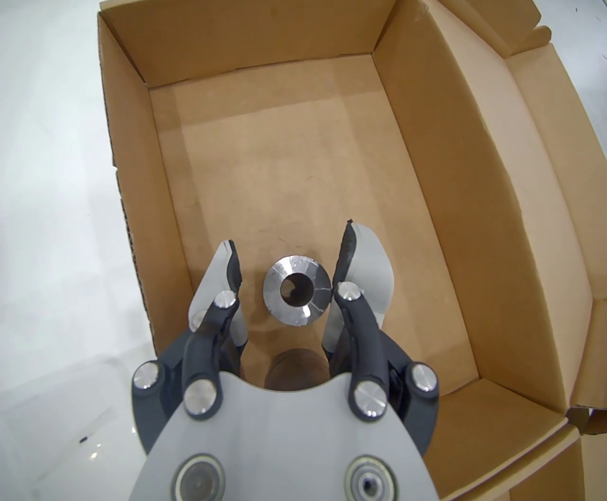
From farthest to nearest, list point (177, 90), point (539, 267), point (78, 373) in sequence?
point (177, 90) → point (78, 373) → point (539, 267)

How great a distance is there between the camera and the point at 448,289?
0.184m

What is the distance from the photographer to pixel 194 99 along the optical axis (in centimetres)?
17.9

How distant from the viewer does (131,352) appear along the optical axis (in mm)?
155

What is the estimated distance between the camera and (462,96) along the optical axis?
140 millimetres

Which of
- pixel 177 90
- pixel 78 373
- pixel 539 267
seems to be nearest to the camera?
pixel 539 267

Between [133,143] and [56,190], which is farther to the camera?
[56,190]

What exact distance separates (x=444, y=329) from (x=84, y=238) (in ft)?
0.950

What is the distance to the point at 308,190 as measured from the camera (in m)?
0.181

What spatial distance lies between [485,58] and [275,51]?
18.4 centimetres

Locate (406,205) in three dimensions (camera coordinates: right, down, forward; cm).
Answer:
(9.2, -2.9, 18.9)

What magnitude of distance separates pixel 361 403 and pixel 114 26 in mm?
226

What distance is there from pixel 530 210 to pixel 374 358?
0.153 metres

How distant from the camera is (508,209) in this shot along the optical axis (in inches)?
5.20

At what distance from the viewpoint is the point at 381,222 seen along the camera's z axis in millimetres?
184

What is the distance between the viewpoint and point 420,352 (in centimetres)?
17.4

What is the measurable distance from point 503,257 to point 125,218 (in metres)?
0.221

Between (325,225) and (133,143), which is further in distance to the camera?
(325,225)

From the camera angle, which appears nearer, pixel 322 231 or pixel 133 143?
pixel 133 143

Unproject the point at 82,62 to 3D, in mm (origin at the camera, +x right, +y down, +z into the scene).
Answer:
(-189, -155, 179)

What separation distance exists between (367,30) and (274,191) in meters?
0.158

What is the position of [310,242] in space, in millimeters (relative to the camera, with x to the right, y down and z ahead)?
(9, 2, 176)

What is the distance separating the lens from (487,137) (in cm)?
13.3
